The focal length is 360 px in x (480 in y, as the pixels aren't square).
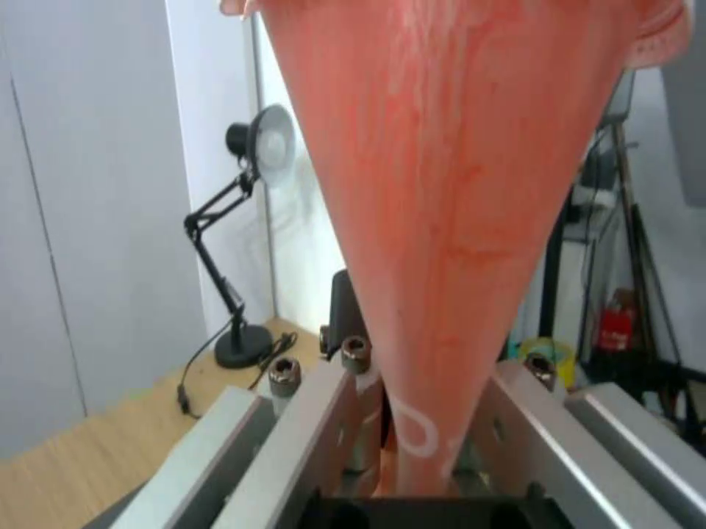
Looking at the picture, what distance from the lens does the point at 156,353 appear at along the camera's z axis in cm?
119.5

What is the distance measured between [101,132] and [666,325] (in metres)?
2.74

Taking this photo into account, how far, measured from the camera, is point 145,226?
3.697ft

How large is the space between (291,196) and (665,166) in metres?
2.24

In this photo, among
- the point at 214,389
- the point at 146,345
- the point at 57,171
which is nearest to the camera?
the point at 214,389

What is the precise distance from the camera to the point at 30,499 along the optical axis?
56.3 centimetres

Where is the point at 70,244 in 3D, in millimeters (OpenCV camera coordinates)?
(-785, -46, 977)

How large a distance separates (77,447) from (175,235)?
2.138 feet

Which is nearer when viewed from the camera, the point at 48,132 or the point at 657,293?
the point at 48,132

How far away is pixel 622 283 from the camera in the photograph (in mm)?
2242

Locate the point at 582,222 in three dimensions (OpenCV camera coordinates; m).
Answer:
(0.998, -0.144, 1.545)

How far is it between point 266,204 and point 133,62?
526mm

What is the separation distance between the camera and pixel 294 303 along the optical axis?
1.01m

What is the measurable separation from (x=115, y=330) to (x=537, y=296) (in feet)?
4.38

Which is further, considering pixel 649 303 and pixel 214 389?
pixel 649 303

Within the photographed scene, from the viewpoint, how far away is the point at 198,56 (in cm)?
104.7

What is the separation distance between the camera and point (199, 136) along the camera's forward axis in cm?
112.2

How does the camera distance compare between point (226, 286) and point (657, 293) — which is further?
point (657, 293)

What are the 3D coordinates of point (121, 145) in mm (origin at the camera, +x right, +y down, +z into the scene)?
(-690, -270, 1050)

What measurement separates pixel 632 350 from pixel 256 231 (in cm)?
204.4

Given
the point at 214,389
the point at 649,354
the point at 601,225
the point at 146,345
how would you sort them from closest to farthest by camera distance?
1. the point at 214,389
2. the point at 146,345
3. the point at 601,225
4. the point at 649,354

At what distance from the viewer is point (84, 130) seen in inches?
38.32

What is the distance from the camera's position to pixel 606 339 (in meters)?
1.98
